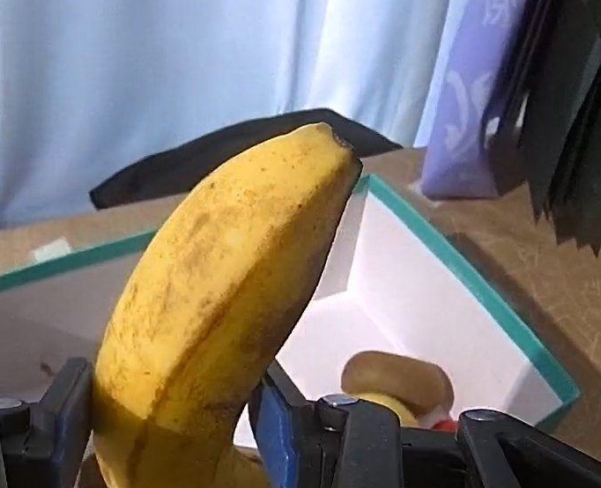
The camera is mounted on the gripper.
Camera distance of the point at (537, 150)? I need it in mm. about 535 millimeters
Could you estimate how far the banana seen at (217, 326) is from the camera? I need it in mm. about 108 millimeters
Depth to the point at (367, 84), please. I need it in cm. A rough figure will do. about 73 centimeters
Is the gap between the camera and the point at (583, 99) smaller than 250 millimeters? no
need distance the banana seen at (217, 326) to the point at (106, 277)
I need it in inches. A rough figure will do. about 11 inches
